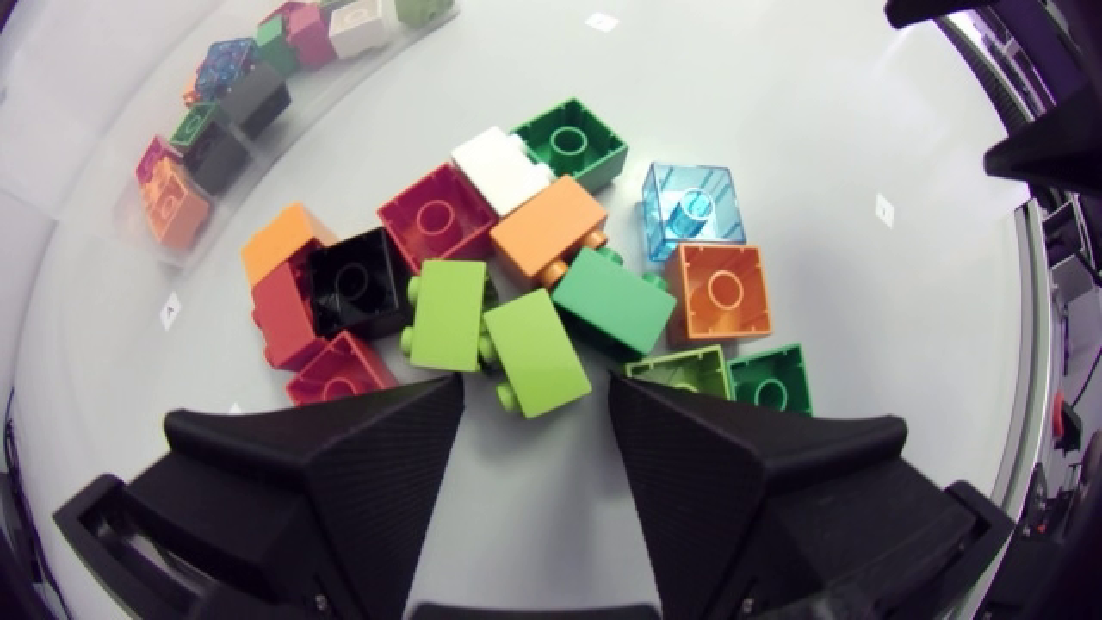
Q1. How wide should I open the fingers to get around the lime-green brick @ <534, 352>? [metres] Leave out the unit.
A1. 0.019

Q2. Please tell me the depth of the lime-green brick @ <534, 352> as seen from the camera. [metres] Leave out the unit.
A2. 0.103

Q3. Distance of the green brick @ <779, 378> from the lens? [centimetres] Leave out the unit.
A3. 11.6

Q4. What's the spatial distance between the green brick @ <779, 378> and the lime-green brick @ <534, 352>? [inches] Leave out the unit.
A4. 3.5

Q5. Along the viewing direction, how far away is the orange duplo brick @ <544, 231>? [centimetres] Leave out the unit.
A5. 11.3

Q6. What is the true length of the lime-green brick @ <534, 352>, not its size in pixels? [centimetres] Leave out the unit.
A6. 3.1

